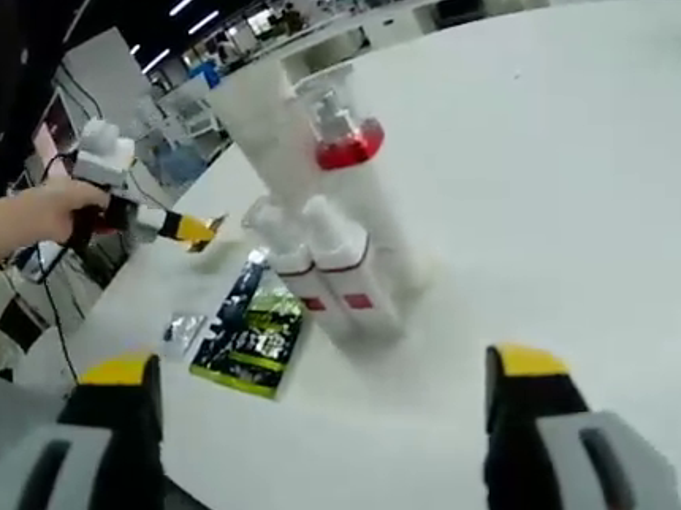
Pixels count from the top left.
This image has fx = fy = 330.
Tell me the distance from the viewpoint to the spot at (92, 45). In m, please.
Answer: About 2.89 m
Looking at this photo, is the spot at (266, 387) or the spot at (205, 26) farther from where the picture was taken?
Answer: The spot at (205, 26)
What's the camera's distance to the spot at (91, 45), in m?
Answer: About 2.87 m
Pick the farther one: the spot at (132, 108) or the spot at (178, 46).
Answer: The spot at (178, 46)
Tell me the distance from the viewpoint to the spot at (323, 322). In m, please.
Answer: About 0.23 m
